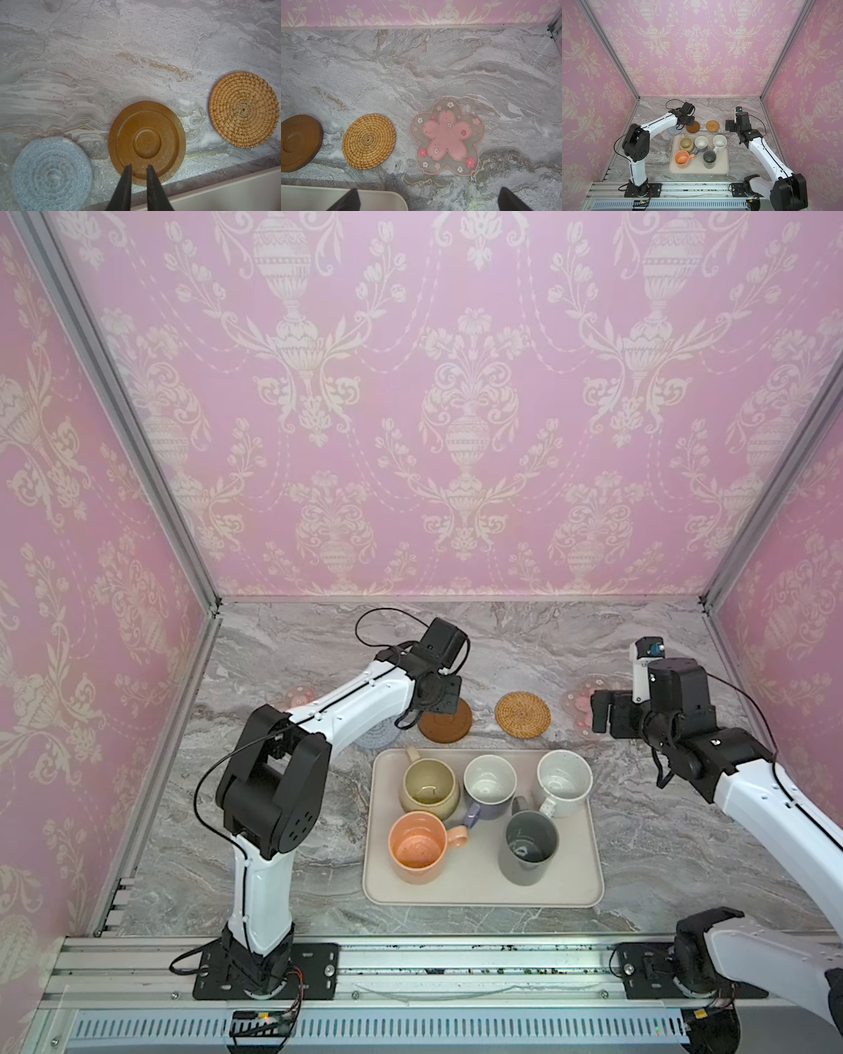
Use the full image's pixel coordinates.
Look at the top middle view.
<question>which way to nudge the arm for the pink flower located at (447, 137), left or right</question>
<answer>right</answer>
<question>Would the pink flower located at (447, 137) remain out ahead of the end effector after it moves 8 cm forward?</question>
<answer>yes</answer>
